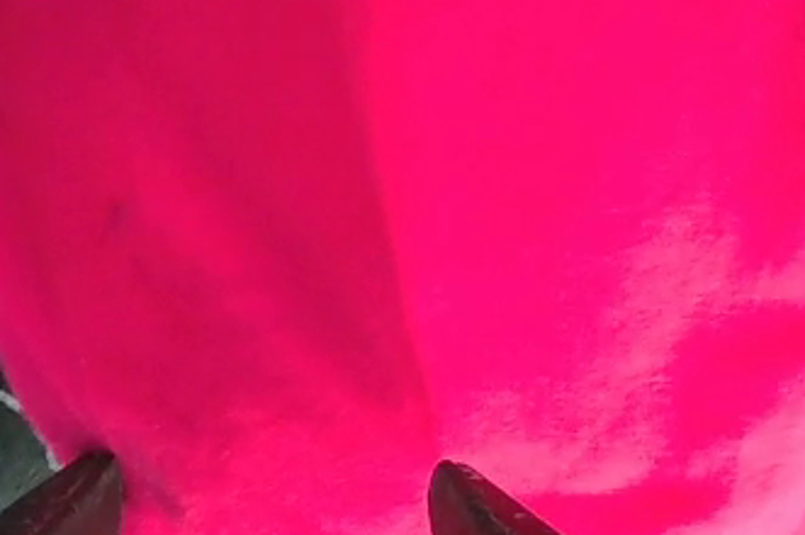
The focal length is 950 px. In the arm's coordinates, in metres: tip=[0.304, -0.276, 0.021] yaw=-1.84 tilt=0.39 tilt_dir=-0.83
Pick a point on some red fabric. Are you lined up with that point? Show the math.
Red fabric: at (375, 122)
Where the gripper would land: (273, 483)
Error right in the image ≈ 0.013 m
Error up in the image ≈ 0.057 m
Image right, in the arm's axes = (cos(yaw), sin(yaw)) = (cos(-1.84), sin(-1.84)) = (-0.266, -0.964)
Image up, in the arm's axes = (-sin(yaw), cos(yaw)) = (0.964, -0.266)
Move = error right × image right + error up × image up = 0.013 × (-0.266, -0.964) + 0.057 × (0.964, -0.266) = (0.051, -0.028) m
Goal = tip + move = (0.304, -0.276) + (0.051, -0.028) = (0.355, -0.304) m
Distance to move = √(0.051² + (-0.028)²) = 0.058 m
Lined up (within 0.02 m)? 0.058 ≥ 0.02, so no
